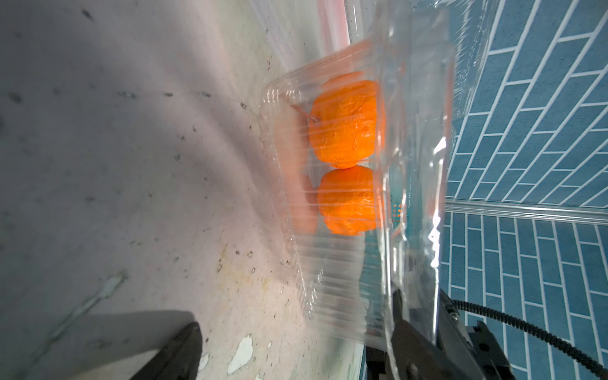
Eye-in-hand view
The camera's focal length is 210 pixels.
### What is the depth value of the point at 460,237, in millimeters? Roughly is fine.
712

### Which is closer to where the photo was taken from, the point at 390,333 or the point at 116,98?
point at 116,98

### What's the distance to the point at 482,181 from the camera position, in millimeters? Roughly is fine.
637

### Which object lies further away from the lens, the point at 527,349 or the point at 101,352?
point at 527,349

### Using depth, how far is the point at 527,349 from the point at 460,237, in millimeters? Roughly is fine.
296

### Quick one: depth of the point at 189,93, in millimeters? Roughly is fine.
83

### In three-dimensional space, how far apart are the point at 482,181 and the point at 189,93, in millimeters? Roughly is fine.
814

